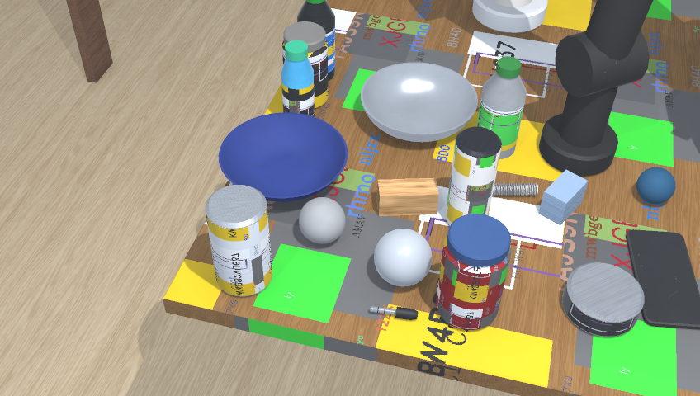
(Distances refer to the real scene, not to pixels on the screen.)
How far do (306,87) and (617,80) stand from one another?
1.298 ft

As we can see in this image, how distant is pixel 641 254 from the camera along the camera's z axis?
0.988 m

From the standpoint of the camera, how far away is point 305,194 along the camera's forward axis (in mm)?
1007

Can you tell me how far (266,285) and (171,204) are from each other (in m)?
1.373

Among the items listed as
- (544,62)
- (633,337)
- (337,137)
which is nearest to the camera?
(633,337)

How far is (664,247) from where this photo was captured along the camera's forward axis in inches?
39.26

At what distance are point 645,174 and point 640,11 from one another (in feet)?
0.718

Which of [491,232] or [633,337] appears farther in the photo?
[633,337]

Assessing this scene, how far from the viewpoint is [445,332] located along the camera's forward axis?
912mm

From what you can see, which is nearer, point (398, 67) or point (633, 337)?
point (633, 337)

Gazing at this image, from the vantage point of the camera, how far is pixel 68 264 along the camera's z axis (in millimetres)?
2101

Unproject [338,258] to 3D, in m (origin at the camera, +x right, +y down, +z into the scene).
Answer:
(-0.014, 0.073, 0.988)

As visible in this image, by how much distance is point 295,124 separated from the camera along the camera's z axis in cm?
112.1

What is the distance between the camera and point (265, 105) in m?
2.576

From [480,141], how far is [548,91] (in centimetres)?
33.7

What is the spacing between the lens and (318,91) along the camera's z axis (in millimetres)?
1165

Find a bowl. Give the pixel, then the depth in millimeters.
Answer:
[418,101], 1201 millimeters

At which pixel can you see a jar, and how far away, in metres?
[473, 271], 0.841 metres

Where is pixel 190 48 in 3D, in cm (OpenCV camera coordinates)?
(-54.3, -50.9, 279.1)
